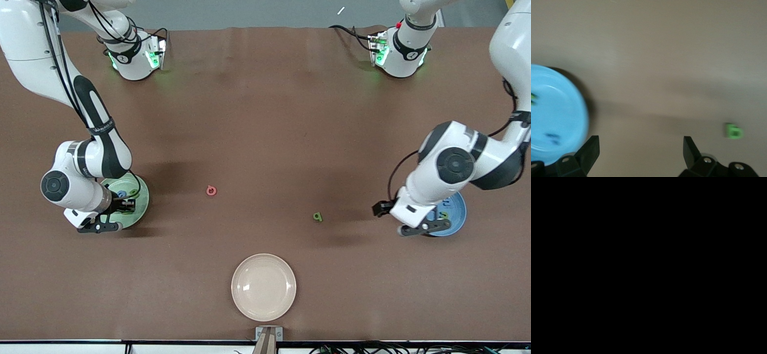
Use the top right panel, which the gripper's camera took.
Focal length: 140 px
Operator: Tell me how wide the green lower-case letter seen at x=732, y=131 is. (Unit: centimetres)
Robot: The green lower-case letter seen at x=732, y=131: about 3.1 centimetres.
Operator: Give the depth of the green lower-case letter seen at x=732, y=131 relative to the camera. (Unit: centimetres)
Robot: Somewhere near 28.6 centimetres.
